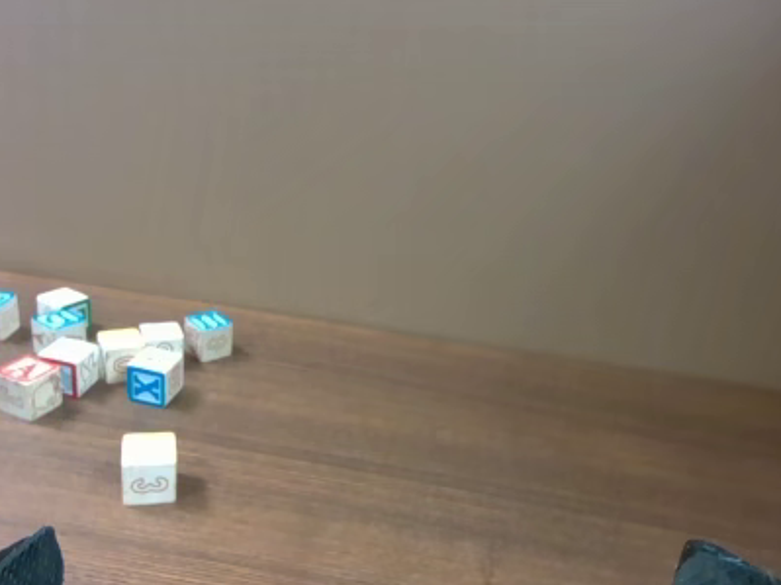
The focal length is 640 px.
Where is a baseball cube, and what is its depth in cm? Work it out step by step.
Location: (71, 355)
Edges: (60, 339), (91, 384)
Size in the image = sqrt((91 - 60)^2 + (384 - 339)^2) = 55 px
True size ≈ 4.1 cm
Distance = focal length * true size / size in the image = 640 * 4.1 / 55 = 47.7 cm
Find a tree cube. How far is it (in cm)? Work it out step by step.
Location: (28, 378)
Edges: (23, 356), (32, 418)
Size in the image = sqrt((32 - 23)^2 + (418 - 356)^2) = 63 px
True size ≈ 4.3 cm
Distance = focal length * true size / size in the image = 640 * 4.3 / 63 = 43.7 cm
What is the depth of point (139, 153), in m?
0.588
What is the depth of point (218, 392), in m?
0.491
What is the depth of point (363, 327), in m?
0.636
